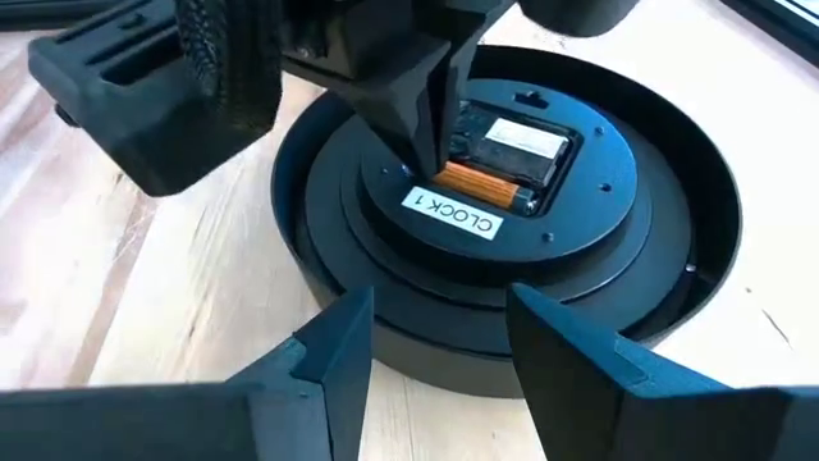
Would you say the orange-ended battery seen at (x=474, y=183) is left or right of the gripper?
The orange-ended battery seen at (x=474, y=183) lies to the gripper's right.
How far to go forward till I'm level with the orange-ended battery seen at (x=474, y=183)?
Measured along the approach axis, the fingertips are short of the orange-ended battery seen at (x=474, y=183) by 7.2 centimeters.
